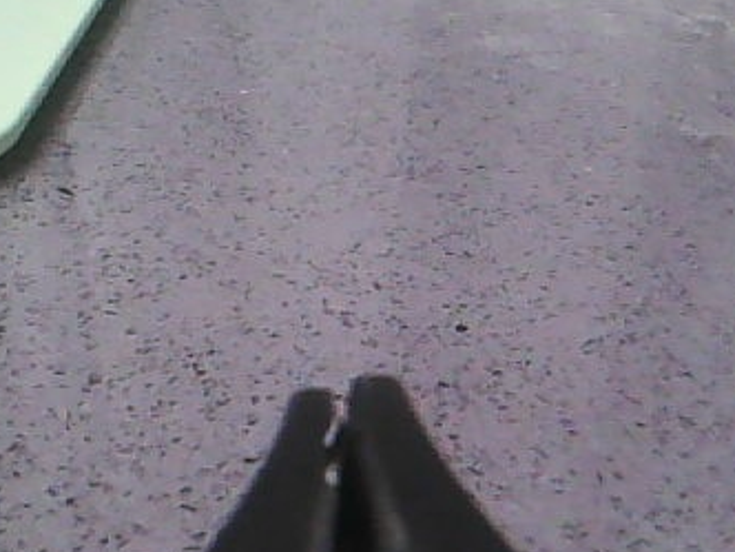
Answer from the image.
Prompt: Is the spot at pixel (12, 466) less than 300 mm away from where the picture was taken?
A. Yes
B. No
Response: A

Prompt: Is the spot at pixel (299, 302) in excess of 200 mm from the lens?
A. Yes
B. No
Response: A

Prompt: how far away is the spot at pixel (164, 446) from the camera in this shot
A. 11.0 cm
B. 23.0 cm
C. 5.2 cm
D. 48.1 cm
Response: B

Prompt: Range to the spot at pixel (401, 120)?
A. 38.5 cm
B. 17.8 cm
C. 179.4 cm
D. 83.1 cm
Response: A

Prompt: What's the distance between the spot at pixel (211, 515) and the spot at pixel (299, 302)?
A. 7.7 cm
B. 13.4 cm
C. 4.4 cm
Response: A

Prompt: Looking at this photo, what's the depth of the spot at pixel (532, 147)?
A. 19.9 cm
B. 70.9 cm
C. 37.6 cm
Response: C

